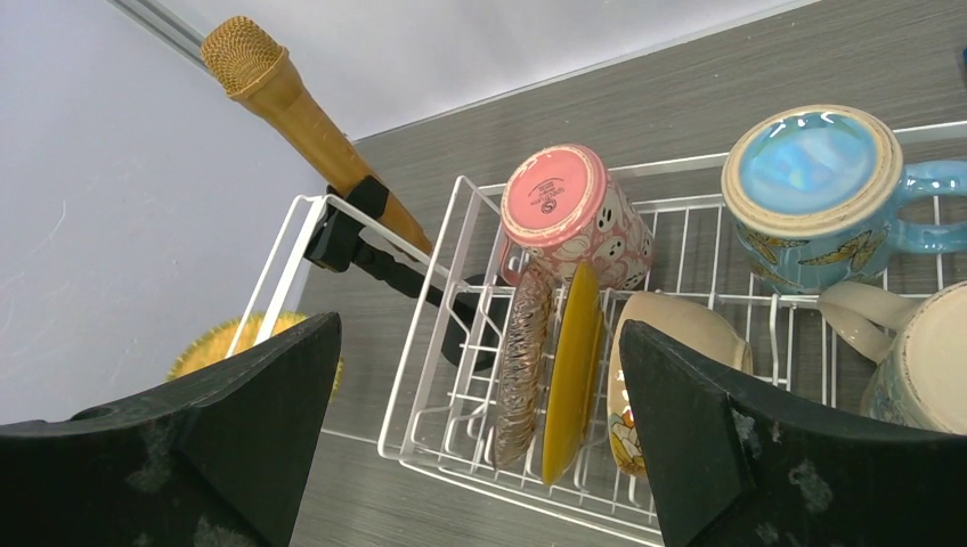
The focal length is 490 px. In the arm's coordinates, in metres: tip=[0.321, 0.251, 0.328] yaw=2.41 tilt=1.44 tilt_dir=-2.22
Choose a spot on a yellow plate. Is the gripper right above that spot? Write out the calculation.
Yellow plate: pixel (578, 342)
Spot straight below the gripper: (714, 470)
Error right in the picture ≈ -0.025 m
Error up in the picture ≈ 0.050 m
Picture right, in the arm's axes = (cos(yaw), sin(yaw)) = (cos(2.41), sin(2.41)) = (-0.744, 0.668)
Picture up, in the arm's axes = (-sin(yaw), cos(yaw)) = (-0.668, -0.744)
Move = error right × picture right + error up × picture up = -0.025 × (-0.744, 0.668) + 0.050 × (-0.668, -0.744) = (-0.015, -0.054) m
Goal = tip + move = (0.321, 0.251) + (-0.015, -0.054) = (0.306, 0.197) m
Length of the move = √((-0.015)² + (-0.054)²) = 0.056 m
Lined up (within 0.02 m)? 0.056 ≥ 0.02, so no
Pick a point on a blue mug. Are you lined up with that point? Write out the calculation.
Blue mug: pixel (820, 185)
Spot straight below the gripper: (714, 470)
Error right in the picture ≈ 0.115 m
Error up in the picture ≈ 0.110 m
Picture right, in the arm's axes = (cos(yaw), sin(yaw)) = (cos(2.41), sin(2.41)) = (-0.744, 0.668)
Picture up, in the arm's axes = (-sin(yaw), cos(yaw)) = (-0.668, -0.744)
Move = error right × picture right + error up × picture up = 0.115 × (-0.744, 0.668) + 0.110 × (-0.668, -0.744) = (-0.159, -0.005) m
Goal = tip + move = (0.321, 0.251) + (-0.159, -0.005) = (0.162, 0.246) m
Length of the move = √((-0.159)² + (-0.005)²) = 0.159 m
Lined up (within 0.02 m)? 0.159 ≥ 0.02, so no
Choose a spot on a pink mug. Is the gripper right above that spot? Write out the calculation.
Pink mug: pixel (573, 221)
Spot straight below the gripper: (714, 470)
Error right in the picture ≈ -0.023 m
Error up in the picture ≈ 0.141 m
Picture right, in the arm's axes = (cos(yaw), sin(yaw)) = (cos(2.41), sin(2.41)) = (-0.744, 0.668)
Picture up, in the arm's axes = (-sin(yaw), cos(yaw)) = (-0.668, -0.744)
Move = error right × picture right + error up × picture up = -0.023 × (-0.744, 0.668) + 0.141 × (-0.668, -0.744) = (-0.077, -0.120) m
Goal = tip + move = (0.321, 0.251) + (-0.077, -0.120) = (0.244, 0.131) m
Length of the move = √((-0.077)² + (-0.120)²) = 0.143 m
Lined up (within 0.02 m)? 0.143 ≥ 0.02, so no
